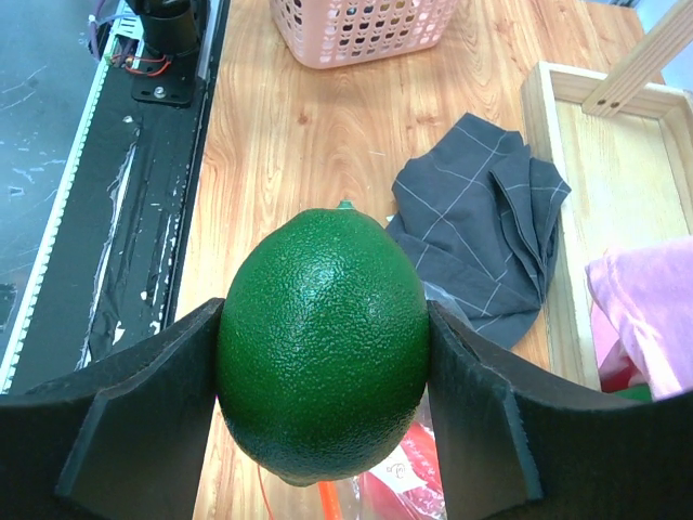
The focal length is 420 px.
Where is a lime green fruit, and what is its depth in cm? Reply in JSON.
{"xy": [323, 351], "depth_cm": 10.6}
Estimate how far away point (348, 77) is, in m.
0.58
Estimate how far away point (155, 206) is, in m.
0.46
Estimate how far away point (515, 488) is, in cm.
7.1
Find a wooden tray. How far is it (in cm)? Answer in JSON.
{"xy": [617, 138], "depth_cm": 61.0}
